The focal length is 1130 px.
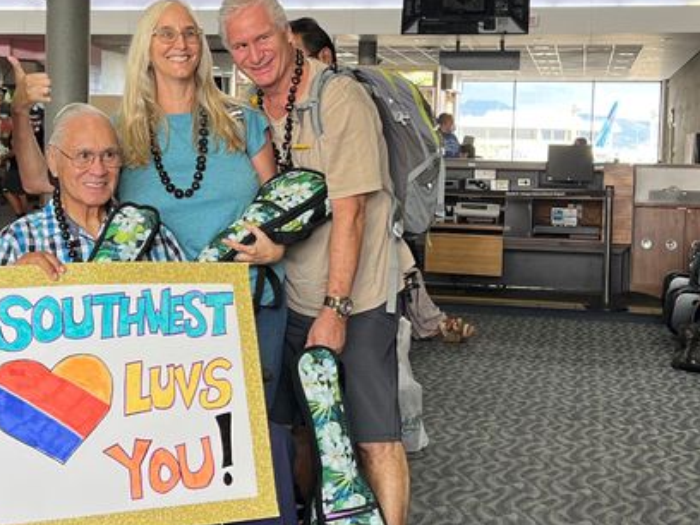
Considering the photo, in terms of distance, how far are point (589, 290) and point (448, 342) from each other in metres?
2.50

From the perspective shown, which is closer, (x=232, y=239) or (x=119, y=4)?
(x=232, y=239)

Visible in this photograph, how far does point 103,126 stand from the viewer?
2.26 meters

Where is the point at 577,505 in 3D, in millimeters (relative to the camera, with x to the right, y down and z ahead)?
(778, 836, 4069)

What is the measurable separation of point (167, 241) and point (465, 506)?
6.57 feet

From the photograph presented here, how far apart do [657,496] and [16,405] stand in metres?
2.84

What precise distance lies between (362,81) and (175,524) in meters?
1.30

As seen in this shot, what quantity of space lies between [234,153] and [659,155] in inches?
951

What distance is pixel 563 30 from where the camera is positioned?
1394 cm

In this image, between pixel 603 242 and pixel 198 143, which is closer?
pixel 198 143

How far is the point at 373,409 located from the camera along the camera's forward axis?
108 inches

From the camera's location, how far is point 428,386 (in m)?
6.07

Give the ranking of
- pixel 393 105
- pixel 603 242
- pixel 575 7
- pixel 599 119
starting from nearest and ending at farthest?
pixel 393 105, pixel 603 242, pixel 575 7, pixel 599 119

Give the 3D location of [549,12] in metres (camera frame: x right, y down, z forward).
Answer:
(2.39, -3.02, 13.79)

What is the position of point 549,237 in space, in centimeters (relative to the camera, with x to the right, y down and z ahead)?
(166, -22, 968)

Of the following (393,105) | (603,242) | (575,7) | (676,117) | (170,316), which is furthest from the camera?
(676,117)

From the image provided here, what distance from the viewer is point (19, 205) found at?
110 inches

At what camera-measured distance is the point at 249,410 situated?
7.43ft

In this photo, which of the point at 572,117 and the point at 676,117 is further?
the point at 572,117

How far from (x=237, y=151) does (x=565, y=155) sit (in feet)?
28.0

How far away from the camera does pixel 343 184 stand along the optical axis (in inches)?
103

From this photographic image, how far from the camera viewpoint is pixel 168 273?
220 centimetres

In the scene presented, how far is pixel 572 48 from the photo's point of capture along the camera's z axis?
1834 centimetres
